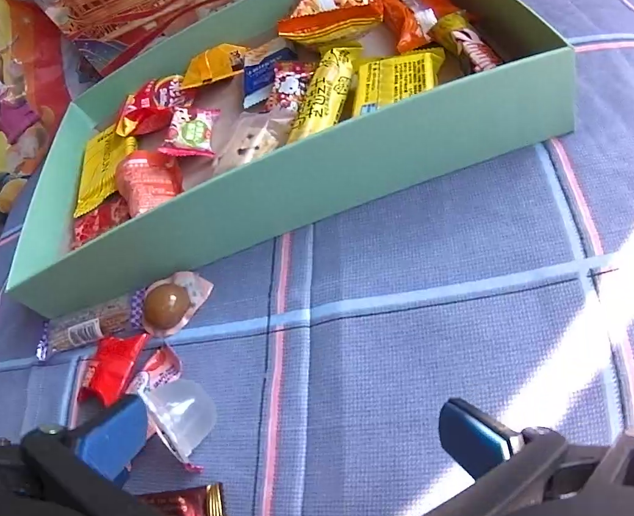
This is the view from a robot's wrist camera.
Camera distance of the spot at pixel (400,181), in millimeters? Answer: About 245 millimeters.
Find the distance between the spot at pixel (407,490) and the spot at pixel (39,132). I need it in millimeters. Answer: About 566 millimeters.
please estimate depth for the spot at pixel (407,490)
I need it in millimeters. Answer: About 167 millimeters.
